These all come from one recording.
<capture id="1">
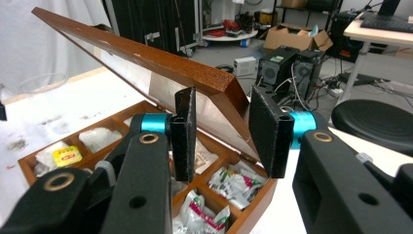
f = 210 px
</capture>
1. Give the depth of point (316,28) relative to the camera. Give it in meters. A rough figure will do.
2.2 m
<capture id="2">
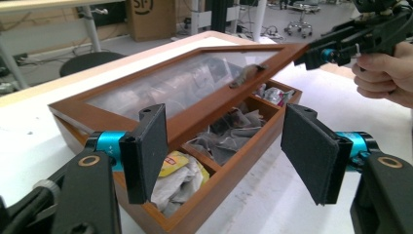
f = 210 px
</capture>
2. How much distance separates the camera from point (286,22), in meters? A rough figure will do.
3.4 m
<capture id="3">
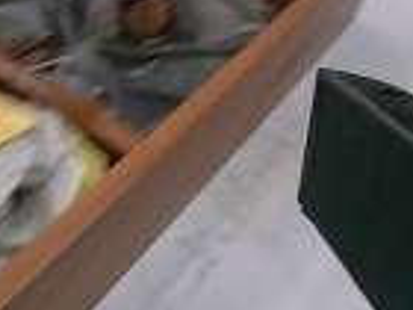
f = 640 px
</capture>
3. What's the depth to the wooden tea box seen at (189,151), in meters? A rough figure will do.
0.2 m
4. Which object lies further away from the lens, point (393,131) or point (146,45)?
point (146,45)
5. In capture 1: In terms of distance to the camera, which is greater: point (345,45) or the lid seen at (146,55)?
point (345,45)
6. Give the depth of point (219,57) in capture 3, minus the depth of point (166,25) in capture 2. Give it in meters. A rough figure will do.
-2.4 m
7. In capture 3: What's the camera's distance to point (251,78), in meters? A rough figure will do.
0.2 m
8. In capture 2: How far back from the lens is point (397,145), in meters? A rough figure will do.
0.3 m
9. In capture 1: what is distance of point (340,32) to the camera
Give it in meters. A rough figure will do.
2.3 m
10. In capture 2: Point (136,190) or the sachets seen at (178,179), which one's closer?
point (136,190)
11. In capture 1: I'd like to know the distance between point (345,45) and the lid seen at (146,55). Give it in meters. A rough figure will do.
2.8 m
